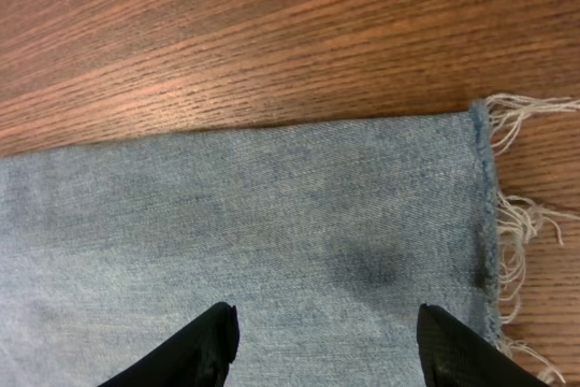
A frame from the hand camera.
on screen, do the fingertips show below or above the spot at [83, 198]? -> In the shot, the fingertips are below the spot at [83, 198].
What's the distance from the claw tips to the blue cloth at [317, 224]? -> I'd put it at 4.0 cm.
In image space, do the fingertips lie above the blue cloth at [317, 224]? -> No.
